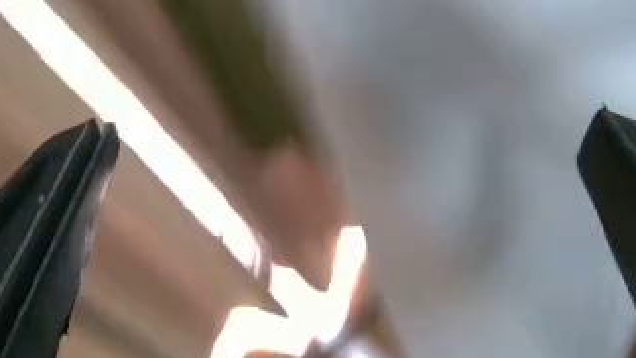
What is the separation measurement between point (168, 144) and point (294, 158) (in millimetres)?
217

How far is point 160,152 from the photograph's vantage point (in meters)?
0.842

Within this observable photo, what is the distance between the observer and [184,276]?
112.2cm

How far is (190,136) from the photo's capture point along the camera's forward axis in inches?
33.46

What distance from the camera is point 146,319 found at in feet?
3.644

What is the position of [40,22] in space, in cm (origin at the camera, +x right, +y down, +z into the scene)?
(-28.8, -16.3, 65.1)

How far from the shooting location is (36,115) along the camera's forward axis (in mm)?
765

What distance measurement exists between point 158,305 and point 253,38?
59.6 centimetres

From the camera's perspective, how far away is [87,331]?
3.521ft

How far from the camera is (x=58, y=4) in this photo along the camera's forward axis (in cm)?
63.8

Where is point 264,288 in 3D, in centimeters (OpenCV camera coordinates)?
(-10.1, 19.9, 118.7)

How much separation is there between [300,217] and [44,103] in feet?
1.606

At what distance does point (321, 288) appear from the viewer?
4.129 feet

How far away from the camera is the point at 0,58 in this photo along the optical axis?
0.685m

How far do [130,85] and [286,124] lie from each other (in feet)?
0.706

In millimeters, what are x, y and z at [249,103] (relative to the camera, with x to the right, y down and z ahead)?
(-92, -100, 838)

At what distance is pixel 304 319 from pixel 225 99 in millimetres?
584
